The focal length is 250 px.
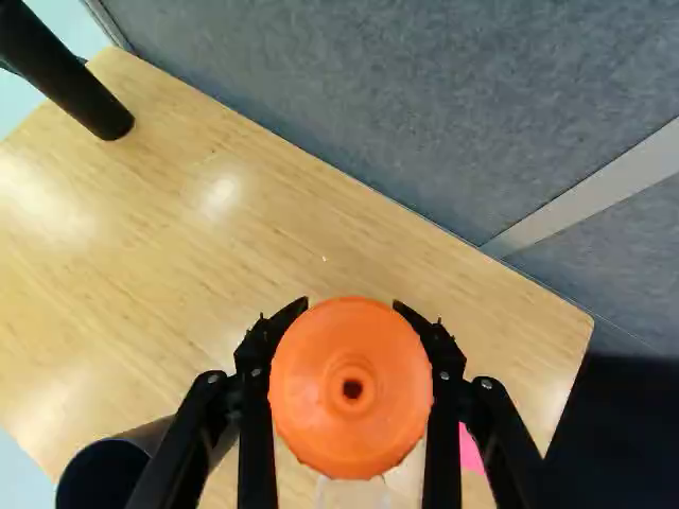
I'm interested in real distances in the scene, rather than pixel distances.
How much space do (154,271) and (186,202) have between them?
0.409ft

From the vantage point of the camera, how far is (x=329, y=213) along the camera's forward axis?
0.425m

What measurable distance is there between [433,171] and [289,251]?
0.248 meters

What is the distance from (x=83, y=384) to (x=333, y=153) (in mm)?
522

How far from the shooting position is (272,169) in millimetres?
444

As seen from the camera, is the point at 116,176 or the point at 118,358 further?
the point at 116,176

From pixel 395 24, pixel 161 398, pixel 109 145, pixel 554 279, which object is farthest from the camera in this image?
pixel 109 145

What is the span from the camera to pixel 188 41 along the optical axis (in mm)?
409

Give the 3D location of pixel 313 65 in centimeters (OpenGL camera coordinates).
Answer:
(-4.5, 25.3, -31.8)

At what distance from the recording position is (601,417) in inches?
19.13

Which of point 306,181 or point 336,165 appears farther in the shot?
point 336,165

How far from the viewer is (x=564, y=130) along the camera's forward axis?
226mm

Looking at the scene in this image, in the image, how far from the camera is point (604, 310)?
40.9 cm

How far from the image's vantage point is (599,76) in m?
0.181

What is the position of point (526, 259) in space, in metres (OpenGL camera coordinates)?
(0.286, 0.009, -0.408)

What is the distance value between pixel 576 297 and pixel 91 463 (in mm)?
654

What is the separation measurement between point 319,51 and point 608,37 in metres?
0.269

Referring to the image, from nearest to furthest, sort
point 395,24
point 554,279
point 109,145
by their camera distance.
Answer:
point 395,24
point 554,279
point 109,145

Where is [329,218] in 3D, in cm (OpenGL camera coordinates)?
(-3.3, 7.6, -42.2)

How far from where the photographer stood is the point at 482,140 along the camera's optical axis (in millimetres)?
281

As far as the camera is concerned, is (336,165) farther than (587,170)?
Yes

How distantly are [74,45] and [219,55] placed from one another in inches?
81.13

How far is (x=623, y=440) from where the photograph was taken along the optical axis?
0.427 metres
